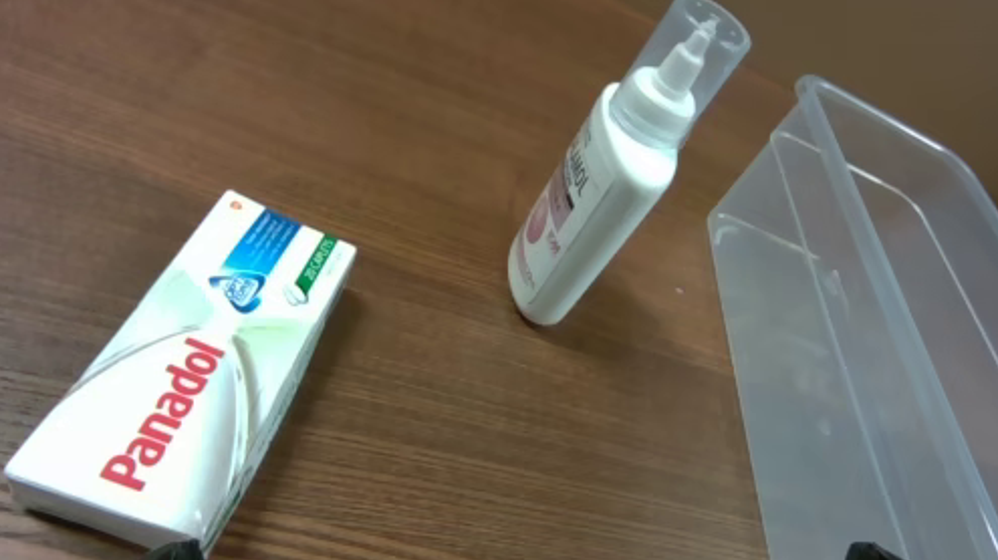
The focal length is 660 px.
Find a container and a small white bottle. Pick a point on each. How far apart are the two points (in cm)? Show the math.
Container: at (920, 381), depth: about 23.1 cm
Small white bottle: at (611, 180), depth: about 23.5 cm
Gap in the image plane: about 13.1 cm
Depth gap = 23.5 - 23.1 = 0.4 cm
Distance = sqrt(gap in the image plane^2 + depth gap^2) = sqrt(13.1^2 + 0.4^2) = 13.1 cm
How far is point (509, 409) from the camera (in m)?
0.269
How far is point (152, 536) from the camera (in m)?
0.175
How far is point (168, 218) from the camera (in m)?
0.250
